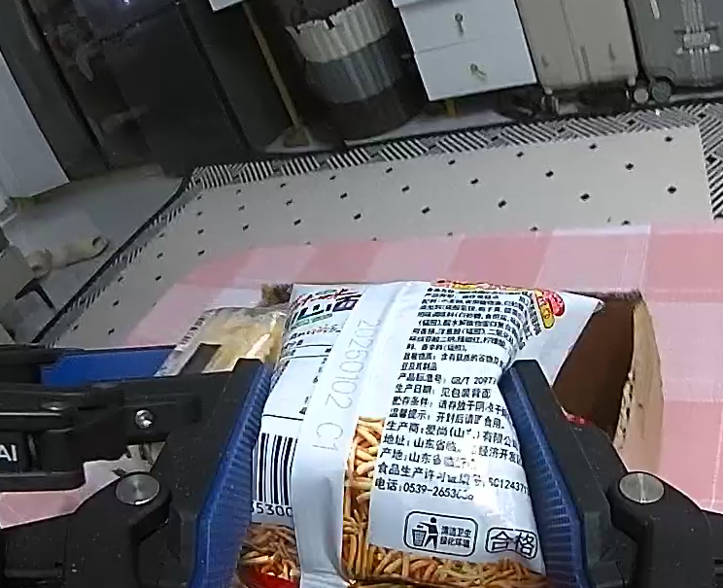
Say the depth of the dotted rug at pixel column 455, row 180.
a. 2 ft
b. 3 ft
c. 6 ft
c
Pixel column 678, row 29 to the dotted rug at pixel column 455, row 180, how far?
a. 3 ft
b. 1 ft
c. 4 ft
d. 2 ft
a
Which one is deeper in the image, pixel column 379, row 126 or pixel column 541, row 116?
a. pixel column 541, row 116
b. pixel column 379, row 126
b
Give me the depth of pixel column 119, row 53.
a. 3 ft
b. 5 ft
c. 8 ft
c
How far back from the lens is pixel column 54, row 17?
a. 1 ft
b. 2 ft
c. 4 ft
d. 8 ft
d
If I drew a straight line from pixel column 54, row 17 to pixel column 538, row 44, how long would it be?
a. 4 ft
b. 8 ft
b
